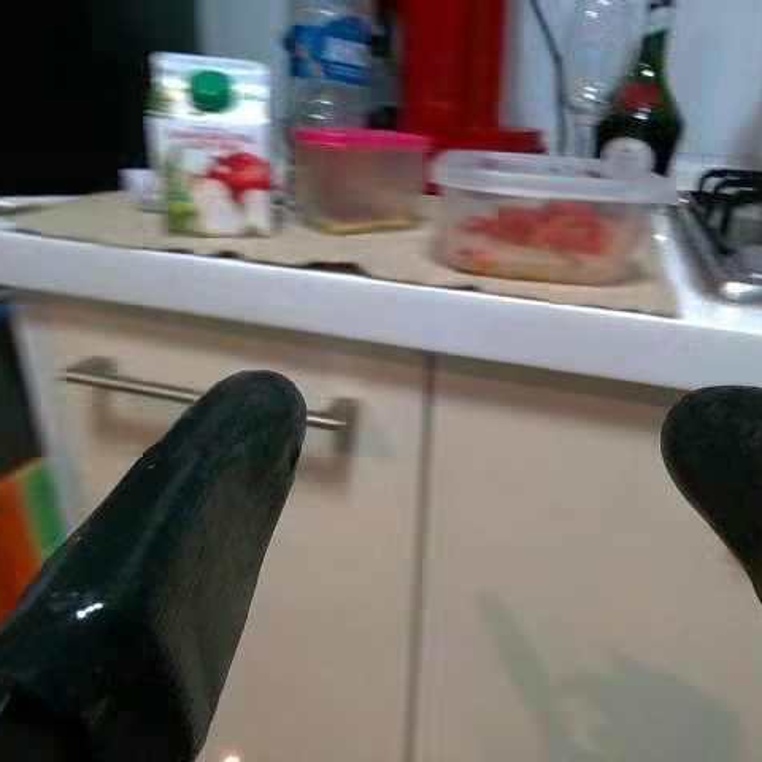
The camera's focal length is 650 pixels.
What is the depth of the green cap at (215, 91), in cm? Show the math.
True span ≈ 2.4 cm
Endpoints: (191, 91), (232, 91)
Span in the image = 232 − 191 = 41 px
Distance from the camera = focal length × true span / span in the image = 650 × 2.4 / 41 = 38.0 cm
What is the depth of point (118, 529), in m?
0.061
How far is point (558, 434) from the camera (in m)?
0.367
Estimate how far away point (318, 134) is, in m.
0.427
